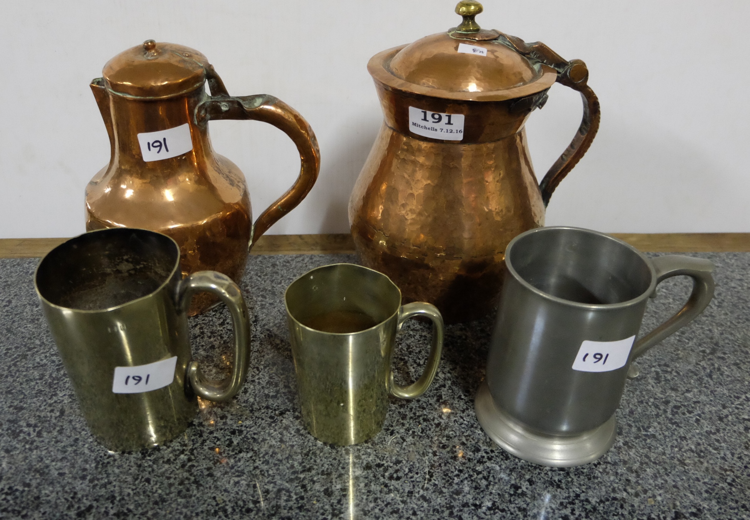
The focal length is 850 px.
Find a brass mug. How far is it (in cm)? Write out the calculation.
Location: (134, 333)
Edges: (89, 233), (178, 434)
Apparent span = sqrt((178 - 89)^2 + (434 - 233)^2) = 220 px
Actual span: about 13.7 cm
Depth = focal length * actual span / apparent span = 850 * 13.7 / 220 = 52.9 cm
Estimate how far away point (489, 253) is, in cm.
59.7
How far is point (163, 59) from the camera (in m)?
0.573
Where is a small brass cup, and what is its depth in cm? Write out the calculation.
Location: (350, 349)
Edges: (350, 263), (351, 443)
Apparent span = sqrt((351 - 350)^2 + (443 - 263)^2) = 180 px
Actual span: about 11.6 cm
Depth = focal length * actual span / apparent span = 850 * 11.6 / 180 = 54.8 cm
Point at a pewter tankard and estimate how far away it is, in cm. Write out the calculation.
Location: (572, 340)
Edges: (514, 452), (624, 243)
Apparent span = sqrt((624 - 514)^2 + (452 - 243)^2) = 236 px
Actual span: about 14.8 cm
Depth = focal length * actual span / apparent span = 850 * 14.8 / 236 = 53.3 cm
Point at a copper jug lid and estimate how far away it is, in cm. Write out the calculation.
Location: (155, 70)
Edges: (102, 75), (208, 65)
Apparent span = sqrt((208 - 102)^2 + (75 - 65)^2) = 106 px
Actual span: about 7.1 cm
Depth = focal length * actual span / apparent span = 850 * 7.1 / 106 = 56.9 cm
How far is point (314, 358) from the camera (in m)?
0.515
